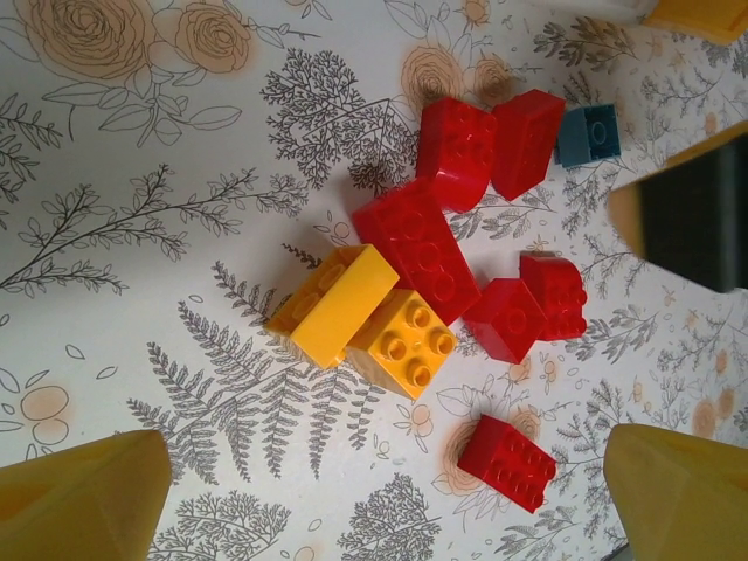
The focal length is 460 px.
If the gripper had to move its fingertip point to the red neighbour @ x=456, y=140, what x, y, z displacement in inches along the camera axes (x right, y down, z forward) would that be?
(1.3, -3.9, 4.5)

